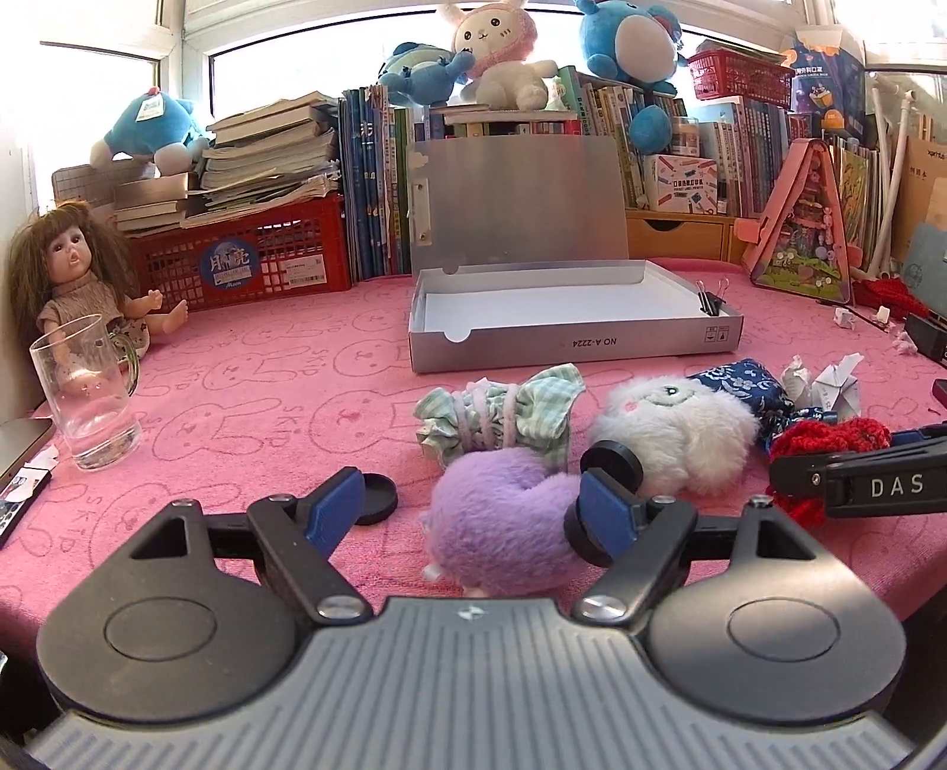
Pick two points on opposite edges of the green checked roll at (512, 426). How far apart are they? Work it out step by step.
True span ≈ 7.7 cm
Edges: (419, 442), (570, 417)
Apparent span = √((570 - 419)² + (442 - 417)²) = 153 px
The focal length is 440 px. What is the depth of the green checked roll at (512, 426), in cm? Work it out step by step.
Depth = focal length × true span / apparent span = 440 × 7.7 / 153 = 22.1 cm
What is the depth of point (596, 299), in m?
0.501
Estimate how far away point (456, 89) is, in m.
0.658
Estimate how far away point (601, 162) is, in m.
0.590
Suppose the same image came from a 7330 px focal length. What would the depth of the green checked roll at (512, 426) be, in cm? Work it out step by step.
Depth = focal length × true span / apparent span = 7330 × 7.7 / 153 = 368.9 cm
